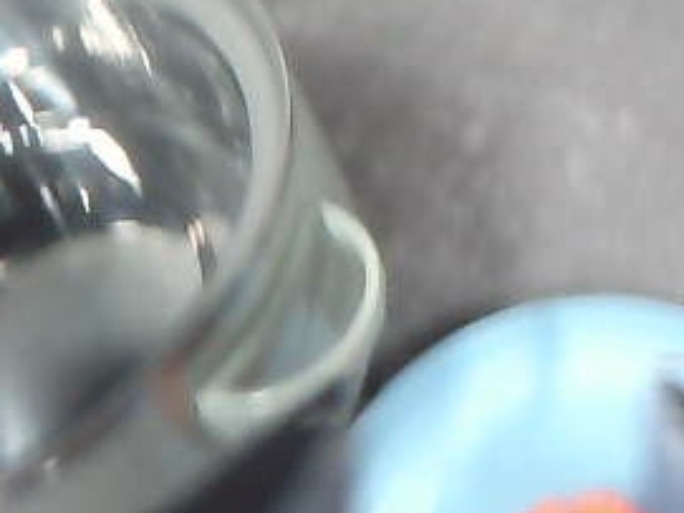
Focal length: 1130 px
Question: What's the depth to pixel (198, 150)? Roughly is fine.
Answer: 46 centimeters

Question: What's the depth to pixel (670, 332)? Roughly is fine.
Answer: 41 centimeters

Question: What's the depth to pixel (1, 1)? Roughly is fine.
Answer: 44 centimeters

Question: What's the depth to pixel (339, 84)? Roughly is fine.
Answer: 55 centimeters

